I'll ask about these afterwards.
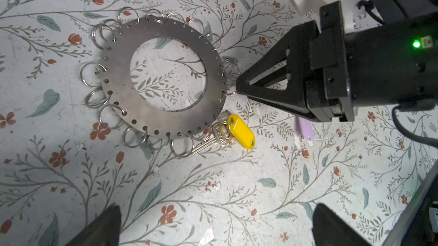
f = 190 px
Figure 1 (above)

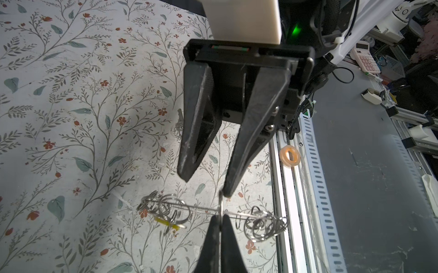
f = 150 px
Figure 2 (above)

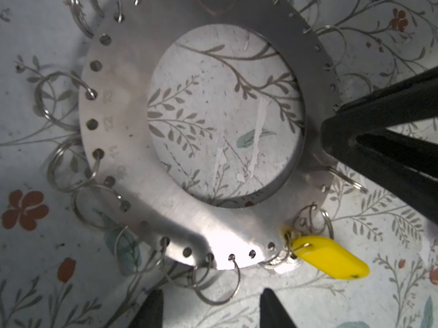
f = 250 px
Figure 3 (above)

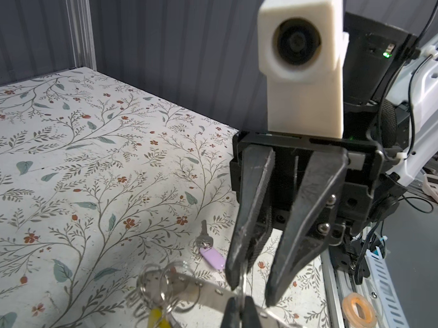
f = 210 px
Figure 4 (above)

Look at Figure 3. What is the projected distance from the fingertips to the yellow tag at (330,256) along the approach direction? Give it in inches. 1.2 in.
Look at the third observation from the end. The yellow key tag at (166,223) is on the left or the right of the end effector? Left.
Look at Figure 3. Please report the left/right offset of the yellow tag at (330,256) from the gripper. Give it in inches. 2.5 in right.
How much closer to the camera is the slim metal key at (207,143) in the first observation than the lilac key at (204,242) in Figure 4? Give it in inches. 4.2 in.
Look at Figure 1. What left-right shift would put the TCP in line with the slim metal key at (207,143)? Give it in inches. 0.3 in left.
